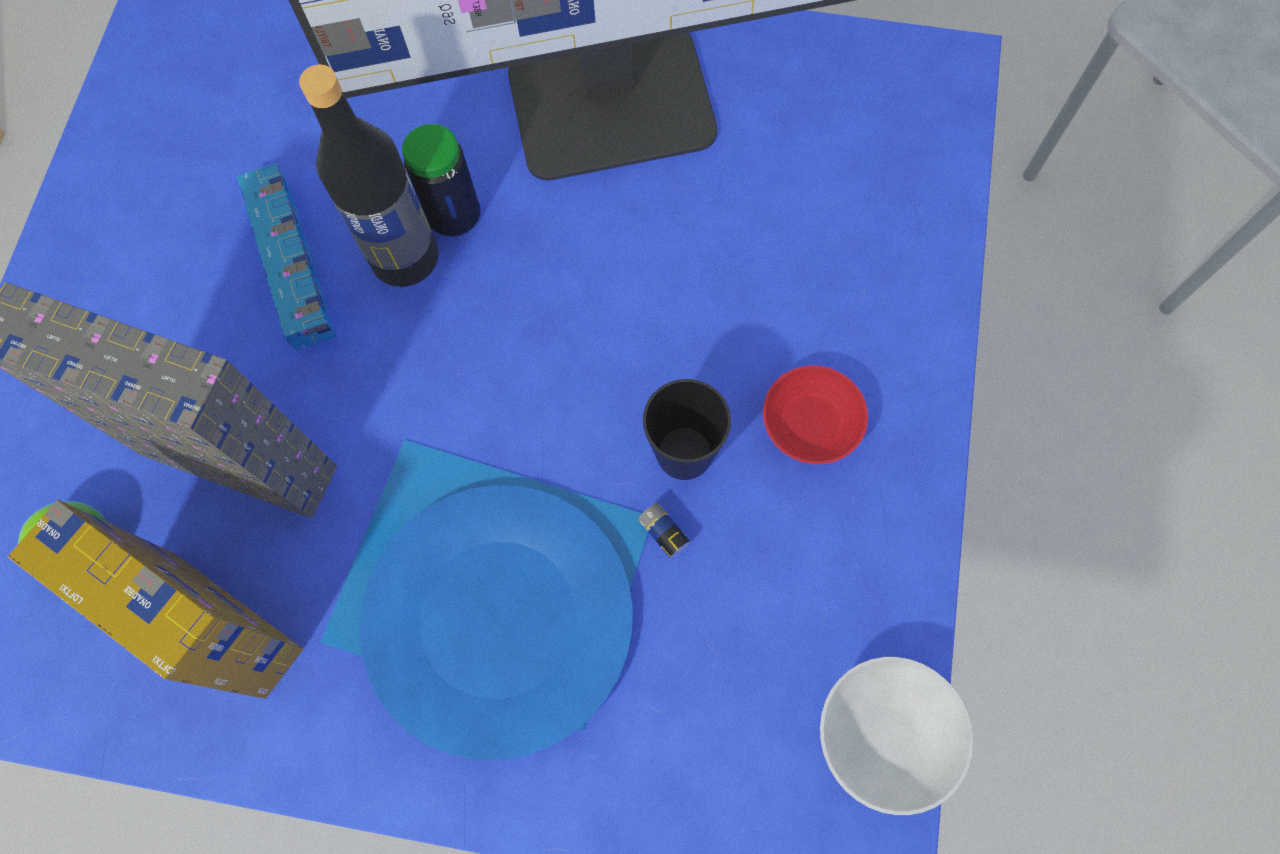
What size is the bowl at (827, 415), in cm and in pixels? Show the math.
Real span ≈ 10.4 cm
Opposite edges: (763, 415), (867, 415)
Apparent span = 867 - 763 = 104 px
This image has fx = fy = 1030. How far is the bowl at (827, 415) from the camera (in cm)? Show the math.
Distance from the camera = focal length · real span / apparent span = 1030 · 10.4 / 104 = 103.0 cm
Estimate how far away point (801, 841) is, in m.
0.93
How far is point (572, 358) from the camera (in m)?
1.09
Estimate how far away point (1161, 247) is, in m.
2.06
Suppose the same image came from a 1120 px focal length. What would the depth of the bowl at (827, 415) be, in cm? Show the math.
Distance from the camera = focal length · real span / apparent span = 1120 · 10.4 / 104 = 112.0 cm
